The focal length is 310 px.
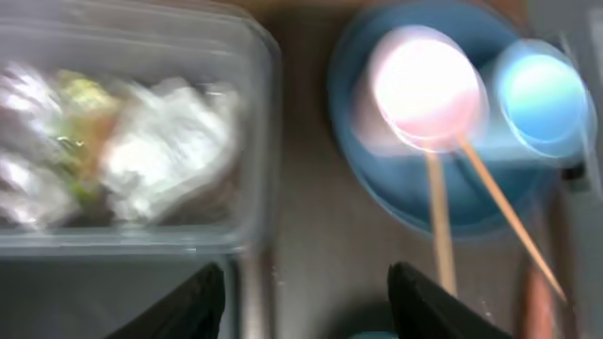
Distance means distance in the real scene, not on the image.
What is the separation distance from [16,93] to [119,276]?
0.462 ft

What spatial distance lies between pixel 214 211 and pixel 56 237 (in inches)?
4.46

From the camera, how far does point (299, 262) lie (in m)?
0.255

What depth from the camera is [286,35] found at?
0.278 meters

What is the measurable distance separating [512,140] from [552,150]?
0.087 feet

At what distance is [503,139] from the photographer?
225 millimetres

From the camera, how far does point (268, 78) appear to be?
0.269m

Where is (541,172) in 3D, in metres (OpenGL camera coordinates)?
(0.199, -0.002, -0.253)

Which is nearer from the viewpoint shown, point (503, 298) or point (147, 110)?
point (147, 110)

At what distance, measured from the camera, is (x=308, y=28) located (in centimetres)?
28.3

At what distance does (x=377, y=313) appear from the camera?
0.262 m

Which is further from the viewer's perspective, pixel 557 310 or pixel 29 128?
pixel 557 310

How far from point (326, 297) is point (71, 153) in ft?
0.704

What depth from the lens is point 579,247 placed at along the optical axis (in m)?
0.294

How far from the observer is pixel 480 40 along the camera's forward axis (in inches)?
10.83

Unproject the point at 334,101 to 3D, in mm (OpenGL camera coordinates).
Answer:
(26, 57, -251)

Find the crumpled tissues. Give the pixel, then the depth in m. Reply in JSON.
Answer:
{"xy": [169, 154], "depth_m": 0.223}
